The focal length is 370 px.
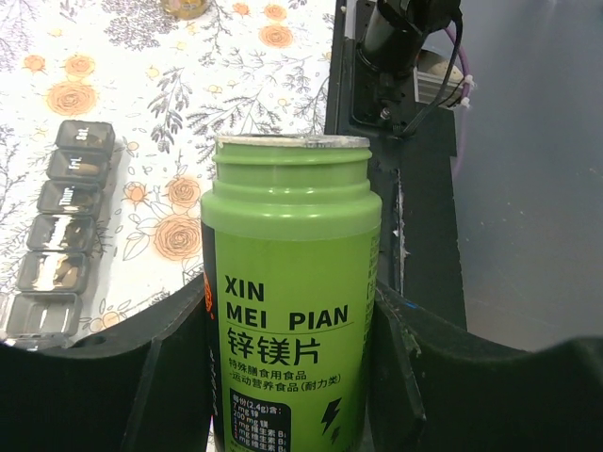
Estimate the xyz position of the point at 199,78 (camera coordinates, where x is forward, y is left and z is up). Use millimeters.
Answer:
(366, 94, 150)

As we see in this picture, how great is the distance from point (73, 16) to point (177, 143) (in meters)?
0.193

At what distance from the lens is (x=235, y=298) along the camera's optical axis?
0.290ft

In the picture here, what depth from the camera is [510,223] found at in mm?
354

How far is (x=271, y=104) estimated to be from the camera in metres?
0.367

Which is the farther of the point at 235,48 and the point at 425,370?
the point at 235,48

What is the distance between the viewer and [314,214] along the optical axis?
0.265 ft

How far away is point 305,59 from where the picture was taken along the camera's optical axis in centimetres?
40.2

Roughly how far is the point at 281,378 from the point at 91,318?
220 mm

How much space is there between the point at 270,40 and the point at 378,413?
40.3 centimetres

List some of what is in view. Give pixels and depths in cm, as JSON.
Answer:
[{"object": "grey pill organizer", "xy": [61, 235], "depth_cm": 25.6}]

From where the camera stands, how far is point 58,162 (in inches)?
10.99

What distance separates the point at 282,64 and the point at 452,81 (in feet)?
0.646

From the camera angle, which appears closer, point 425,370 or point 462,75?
point 425,370

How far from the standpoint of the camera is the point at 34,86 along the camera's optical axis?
1.086 feet

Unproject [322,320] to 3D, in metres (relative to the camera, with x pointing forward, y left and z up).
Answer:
(0.087, -0.007, -0.022)

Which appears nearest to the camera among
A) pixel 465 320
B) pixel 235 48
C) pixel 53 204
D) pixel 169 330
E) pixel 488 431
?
pixel 488 431

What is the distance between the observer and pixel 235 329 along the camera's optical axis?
0.296 ft
